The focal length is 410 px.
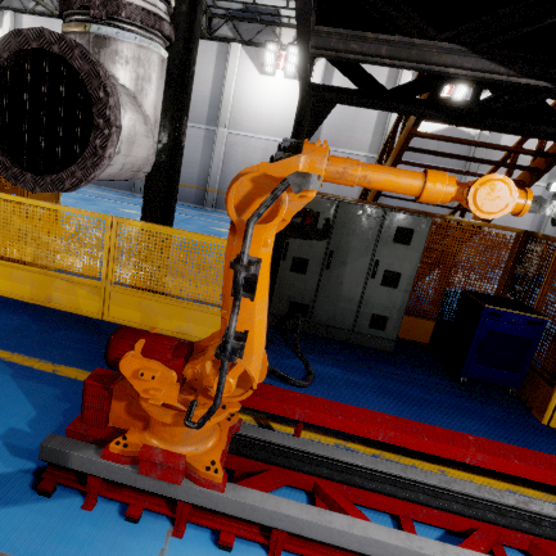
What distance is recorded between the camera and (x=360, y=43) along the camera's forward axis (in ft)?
11.1

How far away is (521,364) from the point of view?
6.11m

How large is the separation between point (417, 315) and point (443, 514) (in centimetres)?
445

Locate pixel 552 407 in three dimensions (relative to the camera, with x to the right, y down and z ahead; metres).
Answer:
(3.36, 1.62, 5.59)

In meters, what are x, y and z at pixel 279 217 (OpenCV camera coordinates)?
(-0.01, -0.32, 2.22)

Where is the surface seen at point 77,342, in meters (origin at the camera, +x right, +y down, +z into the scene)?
(-2.50, 0.80, 4.83)

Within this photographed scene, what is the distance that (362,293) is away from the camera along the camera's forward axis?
670 cm

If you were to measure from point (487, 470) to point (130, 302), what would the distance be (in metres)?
4.56

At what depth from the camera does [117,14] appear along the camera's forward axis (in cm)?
166

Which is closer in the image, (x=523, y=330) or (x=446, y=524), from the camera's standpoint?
(x=446, y=524)

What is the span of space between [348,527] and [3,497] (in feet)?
7.54

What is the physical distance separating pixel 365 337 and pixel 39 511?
525 centimetres

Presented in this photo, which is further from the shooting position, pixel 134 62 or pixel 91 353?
pixel 91 353

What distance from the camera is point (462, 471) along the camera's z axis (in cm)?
420

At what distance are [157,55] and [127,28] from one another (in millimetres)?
165

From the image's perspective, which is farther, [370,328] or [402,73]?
[402,73]

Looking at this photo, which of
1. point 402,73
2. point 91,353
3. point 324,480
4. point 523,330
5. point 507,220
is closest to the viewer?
point 324,480

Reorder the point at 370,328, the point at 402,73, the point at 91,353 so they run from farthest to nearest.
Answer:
1. the point at 402,73
2. the point at 370,328
3. the point at 91,353

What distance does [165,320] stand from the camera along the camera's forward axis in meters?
5.59

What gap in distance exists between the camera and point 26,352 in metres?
4.34

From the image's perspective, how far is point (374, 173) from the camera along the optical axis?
2.45 metres

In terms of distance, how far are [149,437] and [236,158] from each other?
63.8 feet

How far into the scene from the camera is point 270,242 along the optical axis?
224cm
